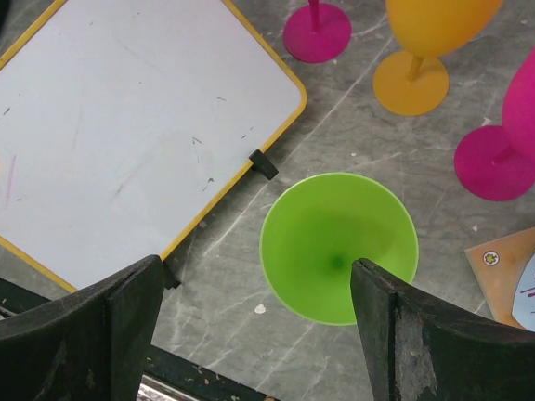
<question>If the wrist camera were remounted upside down, on which side of the gripper would the pink plastic goblet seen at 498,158 show up in its photos, left or right?
1: left
2: right</question>
<answer>1</answer>
<question>In the camera view, which side of the pink plastic goblet, left or right, faces toward the gripper?
1: left
2: right</question>
<answer>1</answer>
<question>If each half of the frame held a separate inventory, which half's inventory, left or right, would be missing the whiteboard seen at 118,124?
1: right
2: left</question>
<answer>1</answer>
<question>Is less or more of the whiteboard seen at 118,124 found on the photo's left half than on its right half?
1: less
2: more</question>
<answer>2</answer>
